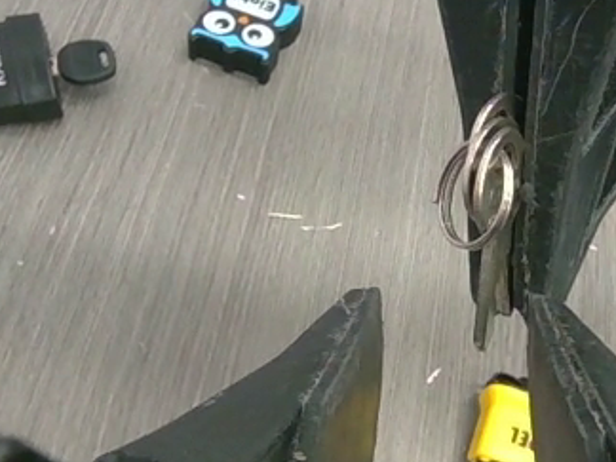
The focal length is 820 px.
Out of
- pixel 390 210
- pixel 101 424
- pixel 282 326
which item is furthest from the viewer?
pixel 390 210

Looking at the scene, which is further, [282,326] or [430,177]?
[430,177]

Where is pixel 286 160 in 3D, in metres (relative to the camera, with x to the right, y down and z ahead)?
(-0.010, -0.039, 0.463)

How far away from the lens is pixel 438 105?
1.620ft

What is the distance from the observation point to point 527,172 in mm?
146

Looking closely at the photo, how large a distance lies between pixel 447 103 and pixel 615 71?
34.9 centimetres

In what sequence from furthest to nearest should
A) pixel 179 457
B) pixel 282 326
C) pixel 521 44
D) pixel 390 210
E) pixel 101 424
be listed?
pixel 390 210, pixel 282 326, pixel 101 424, pixel 521 44, pixel 179 457

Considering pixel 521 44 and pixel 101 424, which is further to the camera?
pixel 101 424

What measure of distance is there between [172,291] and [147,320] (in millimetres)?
18

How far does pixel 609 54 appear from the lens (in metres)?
0.132

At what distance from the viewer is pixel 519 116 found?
0.145 m

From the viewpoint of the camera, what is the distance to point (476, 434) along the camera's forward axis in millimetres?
378

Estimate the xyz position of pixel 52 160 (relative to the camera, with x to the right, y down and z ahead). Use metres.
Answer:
(-0.127, -0.036, 0.449)

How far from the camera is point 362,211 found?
451mm

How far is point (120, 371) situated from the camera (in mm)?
396

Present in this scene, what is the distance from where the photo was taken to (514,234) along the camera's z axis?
0.495ft

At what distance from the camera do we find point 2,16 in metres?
0.494

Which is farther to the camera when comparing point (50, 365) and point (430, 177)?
point (430, 177)

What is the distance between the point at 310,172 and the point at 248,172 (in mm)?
34

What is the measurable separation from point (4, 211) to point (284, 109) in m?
0.153

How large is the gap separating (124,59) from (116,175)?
79 mm

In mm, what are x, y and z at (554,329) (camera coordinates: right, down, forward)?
(36, 15, 117)

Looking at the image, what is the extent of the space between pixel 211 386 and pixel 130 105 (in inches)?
6.60
